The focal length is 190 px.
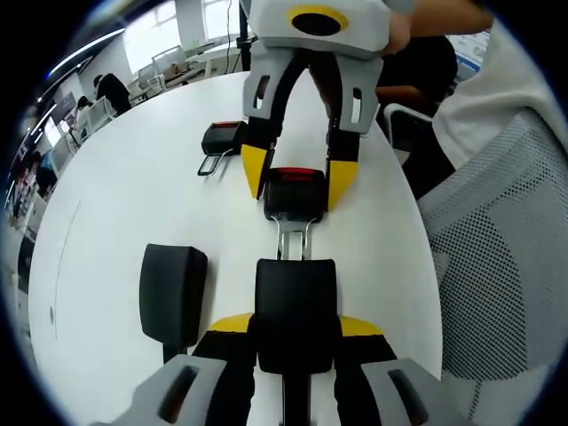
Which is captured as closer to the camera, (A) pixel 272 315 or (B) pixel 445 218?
(A) pixel 272 315

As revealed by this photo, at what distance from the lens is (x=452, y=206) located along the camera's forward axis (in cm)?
13.4

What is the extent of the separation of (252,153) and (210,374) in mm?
140

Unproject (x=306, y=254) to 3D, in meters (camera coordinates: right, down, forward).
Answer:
(0.011, 0.021, 0.140)

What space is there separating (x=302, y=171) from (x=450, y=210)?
15.1 cm

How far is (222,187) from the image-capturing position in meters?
0.171

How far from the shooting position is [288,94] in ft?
0.406

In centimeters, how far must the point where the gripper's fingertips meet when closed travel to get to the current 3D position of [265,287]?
3.3

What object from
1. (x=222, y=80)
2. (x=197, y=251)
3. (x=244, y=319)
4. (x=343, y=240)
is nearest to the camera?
(x=244, y=319)

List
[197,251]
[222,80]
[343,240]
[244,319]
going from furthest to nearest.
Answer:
[222,80] > [343,240] > [197,251] > [244,319]

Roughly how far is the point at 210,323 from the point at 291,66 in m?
0.195

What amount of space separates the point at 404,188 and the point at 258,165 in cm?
15.1

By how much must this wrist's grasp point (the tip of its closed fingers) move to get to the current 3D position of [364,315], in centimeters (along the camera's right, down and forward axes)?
(4.9, 0.6, 0.1)

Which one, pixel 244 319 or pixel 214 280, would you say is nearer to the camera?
pixel 244 319

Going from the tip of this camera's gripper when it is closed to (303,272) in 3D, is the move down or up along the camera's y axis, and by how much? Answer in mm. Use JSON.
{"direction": "up", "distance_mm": 32}

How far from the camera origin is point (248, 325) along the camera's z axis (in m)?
0.087

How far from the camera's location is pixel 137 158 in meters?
0.207

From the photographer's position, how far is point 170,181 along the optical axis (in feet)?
0.582

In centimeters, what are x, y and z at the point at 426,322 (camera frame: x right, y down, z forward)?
(11.0, 7.9, 11.0)

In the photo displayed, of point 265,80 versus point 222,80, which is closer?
point 265,80

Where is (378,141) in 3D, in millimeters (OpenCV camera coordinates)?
(114, -111, 211)

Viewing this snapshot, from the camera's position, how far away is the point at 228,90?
0.303 meters

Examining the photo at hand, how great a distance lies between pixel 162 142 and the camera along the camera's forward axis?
21.9cm

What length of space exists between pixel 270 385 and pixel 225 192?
16.7 centimetres

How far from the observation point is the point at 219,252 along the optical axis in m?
0.140

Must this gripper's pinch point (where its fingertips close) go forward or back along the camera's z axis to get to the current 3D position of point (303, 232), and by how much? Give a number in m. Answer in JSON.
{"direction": "forward", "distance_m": 0.031}

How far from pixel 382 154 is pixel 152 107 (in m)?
0.539
